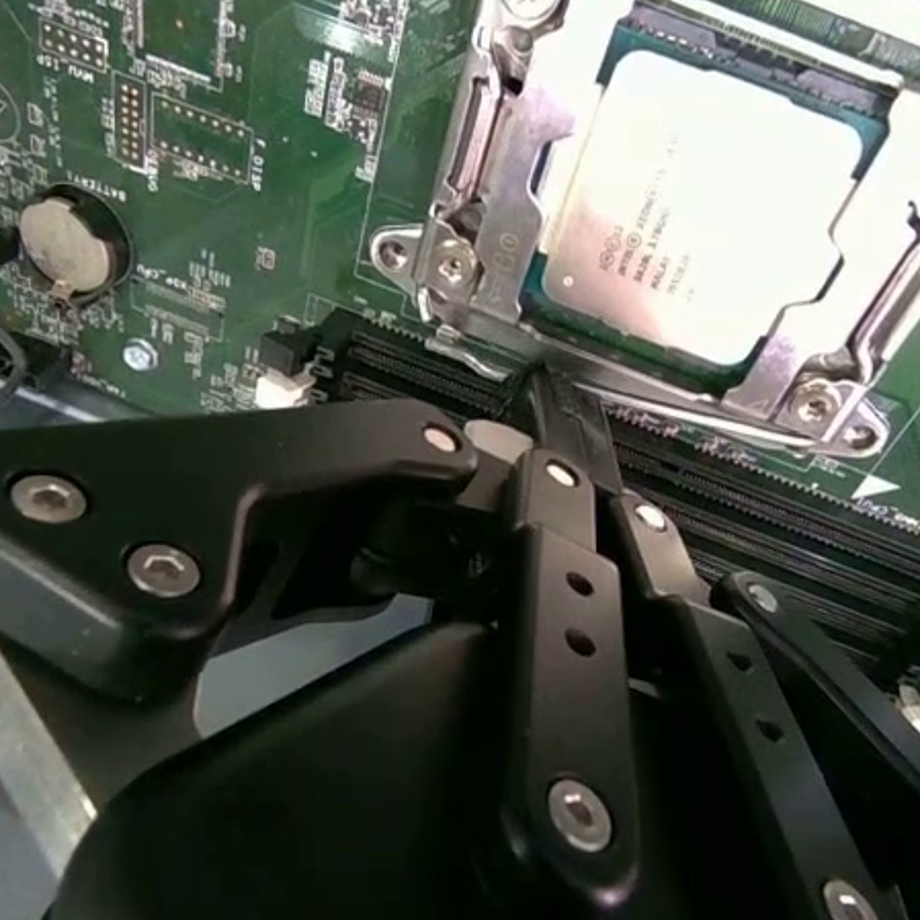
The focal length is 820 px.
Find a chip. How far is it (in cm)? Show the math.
Position in the image: (716, 199)
Endpoints: (656, 342), (756, 86)
Apparent size = √((756 - 656)² + (342 - 86)²) = 275 px
Real size ≈ 4.3 cm
Distance = focal length · real size / apparent size = 820 · 4.3 / 275 = 12.8 cm
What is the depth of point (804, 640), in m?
0.12
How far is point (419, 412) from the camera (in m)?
0.12
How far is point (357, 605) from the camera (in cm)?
11.6
